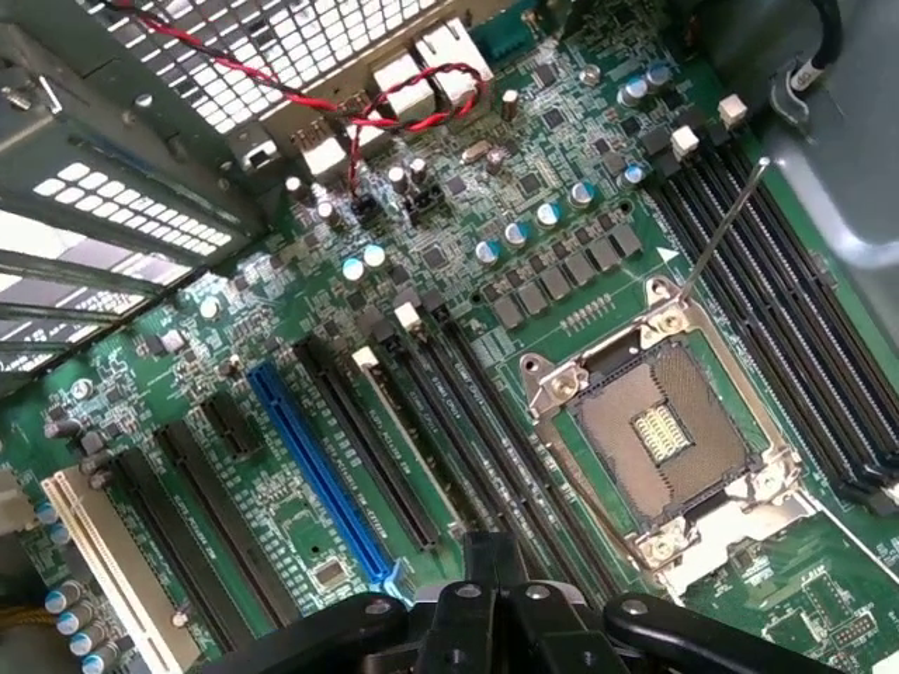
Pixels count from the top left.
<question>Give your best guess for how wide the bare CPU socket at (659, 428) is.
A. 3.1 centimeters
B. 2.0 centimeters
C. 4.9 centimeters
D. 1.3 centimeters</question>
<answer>C. 4.9 centimeters</answer>
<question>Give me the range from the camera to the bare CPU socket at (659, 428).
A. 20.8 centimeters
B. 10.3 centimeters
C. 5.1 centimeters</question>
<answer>A. 20.8 centimeters</answer>
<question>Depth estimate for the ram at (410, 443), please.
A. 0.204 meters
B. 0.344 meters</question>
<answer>A. 0.204 meters</answer>
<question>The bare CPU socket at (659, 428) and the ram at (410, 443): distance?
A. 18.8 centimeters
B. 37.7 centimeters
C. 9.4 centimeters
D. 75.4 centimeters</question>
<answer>C. 9.4 centimeters</answer>
